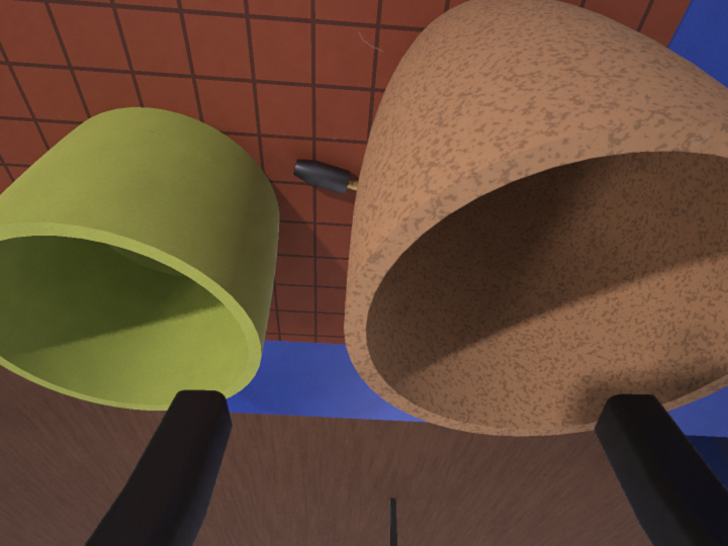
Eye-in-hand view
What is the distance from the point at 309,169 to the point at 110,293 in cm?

11.3

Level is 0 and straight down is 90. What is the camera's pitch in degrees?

44

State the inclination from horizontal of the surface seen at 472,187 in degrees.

0

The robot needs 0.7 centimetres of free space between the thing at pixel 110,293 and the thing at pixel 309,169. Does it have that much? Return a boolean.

true

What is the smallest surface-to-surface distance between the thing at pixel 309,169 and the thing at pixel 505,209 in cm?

1.7

